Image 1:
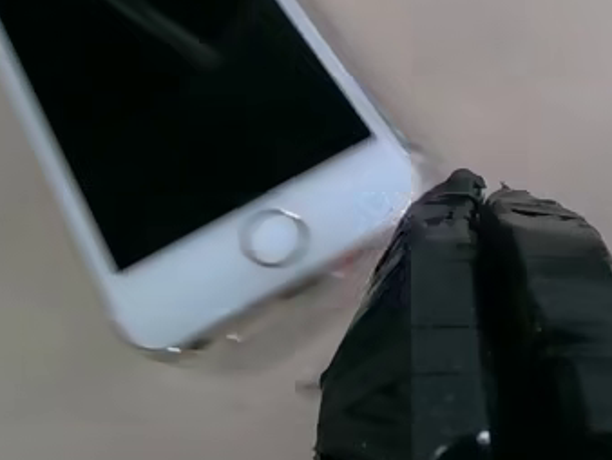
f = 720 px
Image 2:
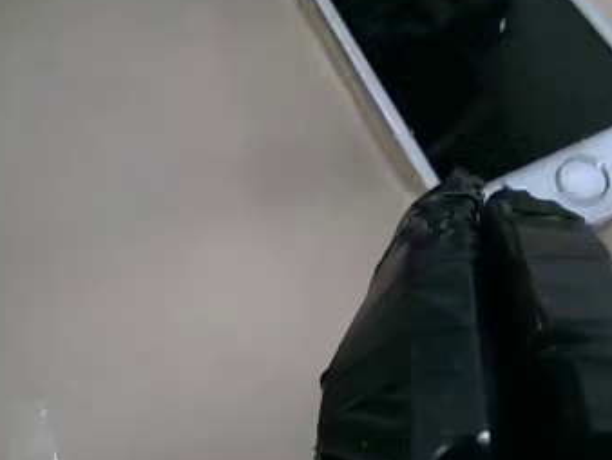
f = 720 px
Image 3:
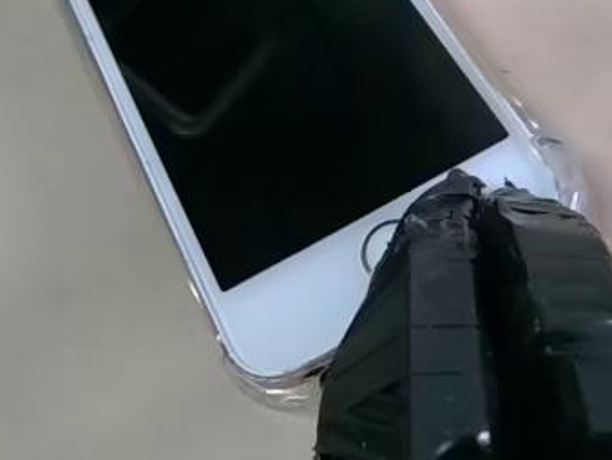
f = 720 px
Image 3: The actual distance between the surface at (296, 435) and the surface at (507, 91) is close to 0.065 metres.
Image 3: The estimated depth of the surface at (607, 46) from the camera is 0.115 metres.
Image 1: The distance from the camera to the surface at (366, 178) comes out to 0.140 metres.
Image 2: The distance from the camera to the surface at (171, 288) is 0.154 metres.
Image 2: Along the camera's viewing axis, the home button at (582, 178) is 0.142 metres out.
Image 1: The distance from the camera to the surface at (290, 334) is 0.137 metres.
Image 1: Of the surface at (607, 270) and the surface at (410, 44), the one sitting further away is the surface at (410, 44).
